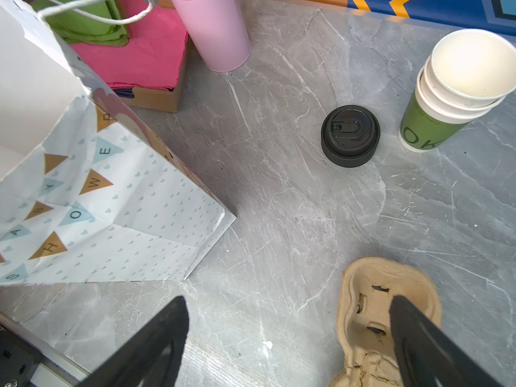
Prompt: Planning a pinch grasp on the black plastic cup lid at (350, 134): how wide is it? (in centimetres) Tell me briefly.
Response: My estimate is 9 cm.

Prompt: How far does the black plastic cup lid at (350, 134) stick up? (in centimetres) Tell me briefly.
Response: It stands 4 cm high.

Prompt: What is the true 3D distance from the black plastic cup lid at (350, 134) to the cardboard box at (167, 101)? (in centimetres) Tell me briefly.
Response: I get 32 cm.

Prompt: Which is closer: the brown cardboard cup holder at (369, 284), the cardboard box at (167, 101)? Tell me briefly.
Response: It's the brown cardboard cup holder.

